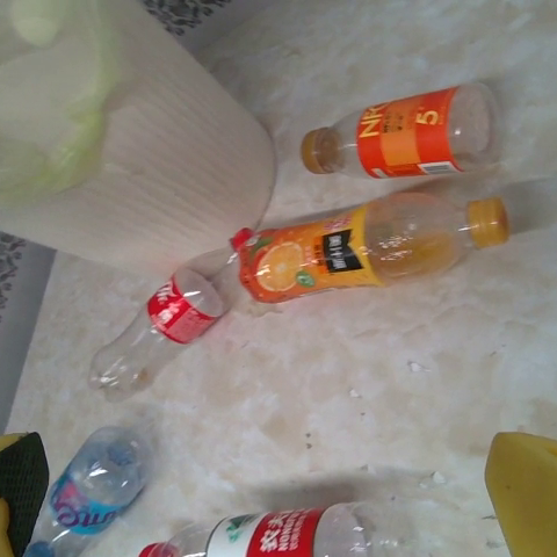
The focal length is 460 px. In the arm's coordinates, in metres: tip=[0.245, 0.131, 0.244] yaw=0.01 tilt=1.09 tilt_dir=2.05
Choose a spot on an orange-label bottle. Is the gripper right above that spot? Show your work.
Orange-label bottle: pixel (290, 261)
Where the gripper would land: (536, 488)
Gap right in the image ~ -0.119 m
Gap up in the image ~ 0.162 m
Image right, in the arm's axes = (cos(yaw), sin(yaw)) = (cos(0.01), sin(0.01)) = (1.000, 0.010)
Image up, in the arm's axes = (-sin(yaw), cos(yaw)) = (-0.010, 1.000)
Move = gap right * image right + gap up * image up = -0.119 * (1.000, 0.010) + 0.162 * (-0.010, 1.000) = (-0.121, 0.161) m
Goal = tip + move = (0.245, 0.131) + (-0.121, 0.161) = (0.124, 0.292) m
Distance to move = sqrt((-0.121)**2 + 0.161**2) = 0.201 m
Lined up (within 0.02 m)? 0.201 >= 0.02, so no
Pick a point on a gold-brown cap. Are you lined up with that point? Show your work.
Gold-brown cap: pixel (486, 214)
Where the gripper would land: (536, 488)
Gap right in the image ~ 0.020 m (as if seen from straight overhead; perspective puts the point's pixel left of the landing spot)
Gap up in the image ~ 0.150 m
Image right, in the arm's axes = (cos(yaw), sin(yaw)) = (cos(0.01), sin(0.01)) = (1.000, 0.010)
Image up, in the arm's axes = (-sin(yaw), cos(yaw)) = (-0.010, 1.000)
Move = gap right * image right + gap up * image up = 0.020 * (1.000, 0.010) + 0.150 * (-0.010, 1.000) = (0.018, 0.150) m
Goal = tip + move = (0.245, 0.131) + (0.018, 0.150) = (0.263, 0.281) m
Distance to move = sqrt(0.018**2 + 0.150**2) = 0.151 m
Lined up (within 0.02 m)? 0.151 >= 0.02, so no
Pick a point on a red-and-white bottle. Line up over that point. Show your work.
Red-and-white bottle: pixel (200, 293)
Where the gripper would land: (536, 488)
Gap right in the image ~ -0.236 m
Gap up in the image ~ 0.176 m
Image right, in the arm's axes = (cos(yaw), sin(yaw)) = (cos(0.01), sin(0.01)) = (1.000, 0.010)
Image up, in the arm's axes = (-sin(yaw), cos(yaw)) = (-0.010, 1.000)
Move = gap right * image right + gap up * image up = -0.236 * (1.000, 0.010) + 0.176 * (-0.010, 1.000) = (-0.238, 0.174) m
Goal = tip + move = (0.245, 0.131) + (-0.238, 0.174) = (0.007, 0.305) m
Distance to move = sqrt((-0.238)**2 + 0.174**2) = 0.295 m
Already lined up (within 0.02 m)? 0.295 >= 0.02, so no
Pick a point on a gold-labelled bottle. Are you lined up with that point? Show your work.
Gold-labelled bottle: pixel (440, 132)
Where the gripper would land: (536, 488)
Gap right in the image ~ 0.009 m (as if seen from straight overhead; perspective puts the point's pixel left of the landing spot)
Gap up in the image ~ 0.212 m
Image right, in the arm's axes = (cos(yaw), sin(yaw)) = (cos(0.01), sin(0.01)) = (1.000, 0.010)
Image up, in the arm's axes = (-sin(yaw), cos(yaw)) = (-0.010, 1.000)
Move = gap right * image right + gap up * image up = 0.009 * (1.000, 0.010) + 0.212 * (-0.010, 1.000) = (0.007, 0.212) m
Goal = tip + move = (0.245, 0.131) + (0.007, 0.212) = (0.252, 0.343) m
Distance to move = sqrt(0.007**2 + 0.212**2) = 0.212 m
Lined up (within 0.02 m)? 0.212 >= 0.02, so no
